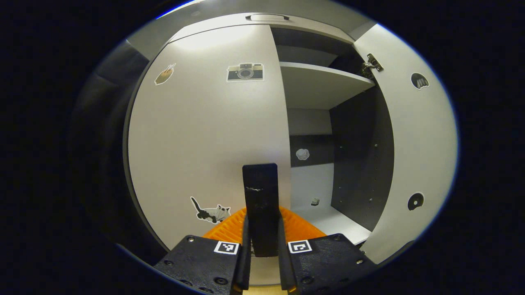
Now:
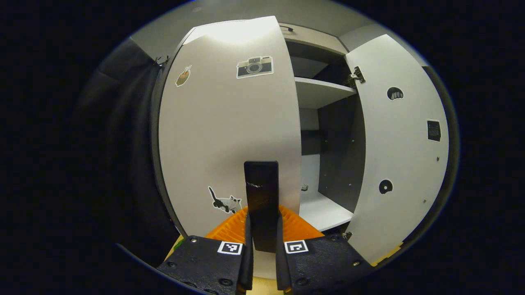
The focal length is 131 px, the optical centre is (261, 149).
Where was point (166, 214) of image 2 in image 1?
hidden
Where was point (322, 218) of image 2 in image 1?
hidden
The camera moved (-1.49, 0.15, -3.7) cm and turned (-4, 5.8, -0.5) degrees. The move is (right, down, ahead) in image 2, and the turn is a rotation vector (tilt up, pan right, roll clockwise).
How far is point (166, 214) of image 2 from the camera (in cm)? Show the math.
Match in image 1: hidden, so can't triangulate
Estimated depth ≈ 28.7 cm
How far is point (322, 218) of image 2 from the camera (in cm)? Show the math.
Match in image 1: hidden, so can't triangulate
Estimated depth ≈ 16.3 cm
